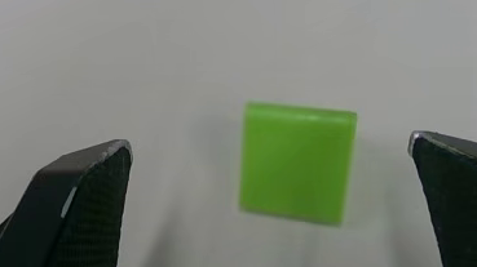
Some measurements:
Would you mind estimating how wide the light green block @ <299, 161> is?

Just about 1.1 inches.

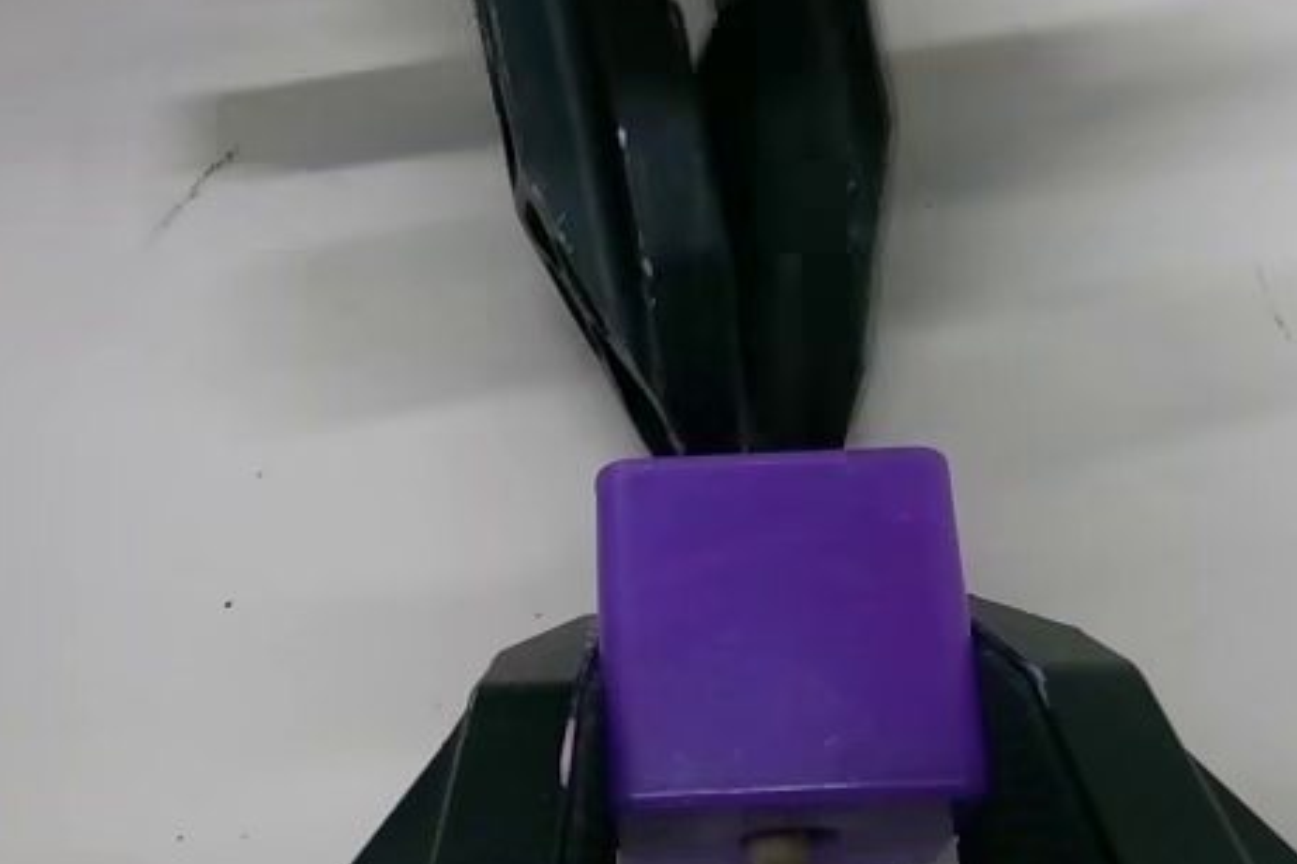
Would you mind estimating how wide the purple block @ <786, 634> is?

Just about 1.1 inches.

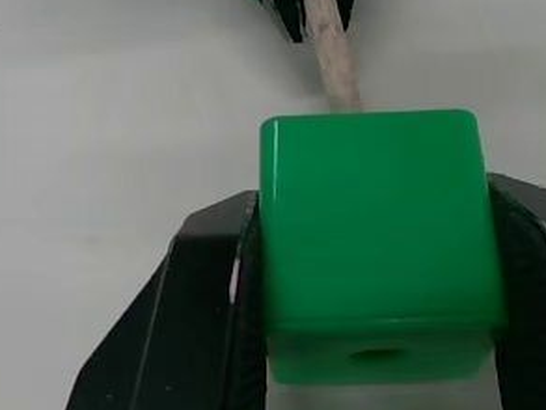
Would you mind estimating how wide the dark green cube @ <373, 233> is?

Just about 1.0 inches.

